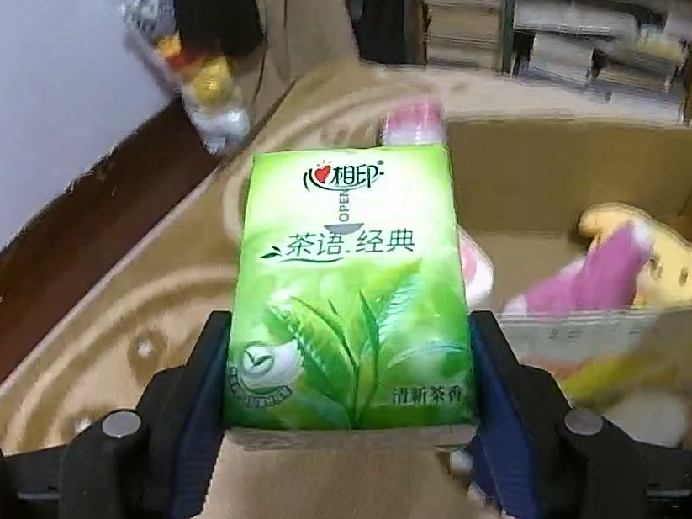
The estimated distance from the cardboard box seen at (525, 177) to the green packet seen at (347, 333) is 0.273 m.
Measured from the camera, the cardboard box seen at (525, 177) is 0.343 m away.
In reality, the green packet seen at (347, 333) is 0.048 m wide.
